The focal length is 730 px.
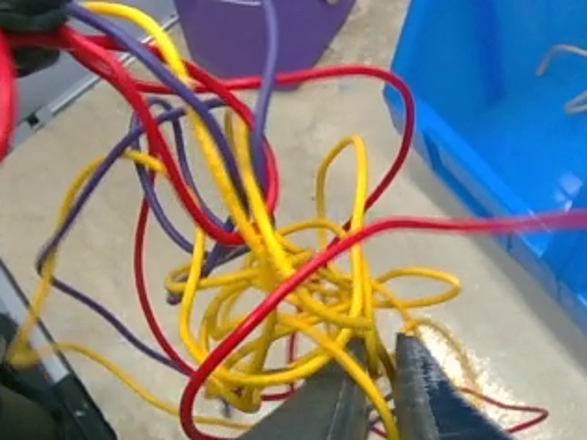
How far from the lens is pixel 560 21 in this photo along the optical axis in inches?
16.86

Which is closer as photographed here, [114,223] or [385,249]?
[385,249]

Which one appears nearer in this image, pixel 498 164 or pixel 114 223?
pixel 498 164

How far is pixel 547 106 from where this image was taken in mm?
438

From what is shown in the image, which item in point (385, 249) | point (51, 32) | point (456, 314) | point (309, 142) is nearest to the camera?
point (51, 32)

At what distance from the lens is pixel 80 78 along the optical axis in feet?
1.97

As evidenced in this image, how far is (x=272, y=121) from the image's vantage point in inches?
19.88

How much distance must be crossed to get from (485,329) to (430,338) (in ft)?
0.10

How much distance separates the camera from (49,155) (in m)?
0.55

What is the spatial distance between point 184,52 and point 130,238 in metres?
0.16

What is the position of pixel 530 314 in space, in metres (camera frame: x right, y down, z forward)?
(0.126, 0.050, 0.376)

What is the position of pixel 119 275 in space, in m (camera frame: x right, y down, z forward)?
(-0.108, 0.036, 0.475)

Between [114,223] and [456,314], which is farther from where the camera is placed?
[114,223]

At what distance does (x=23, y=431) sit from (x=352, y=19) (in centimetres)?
34.5

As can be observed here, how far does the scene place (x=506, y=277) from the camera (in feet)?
1.28

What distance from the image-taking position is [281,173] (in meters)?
0.48

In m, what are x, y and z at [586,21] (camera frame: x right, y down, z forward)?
(0.181, -0.123, 0.440)

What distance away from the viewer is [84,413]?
427mm

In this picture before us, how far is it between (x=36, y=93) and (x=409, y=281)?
35.1 centimetres

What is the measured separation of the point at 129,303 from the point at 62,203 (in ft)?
0.29

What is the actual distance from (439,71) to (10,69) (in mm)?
342

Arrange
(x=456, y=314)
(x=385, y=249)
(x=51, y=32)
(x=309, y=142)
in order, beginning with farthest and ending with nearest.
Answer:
(x=309, y=142) → (x=385, y=249) → (x=456, y=314) → (x=51, y=32)

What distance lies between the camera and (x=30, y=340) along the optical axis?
47.0cm
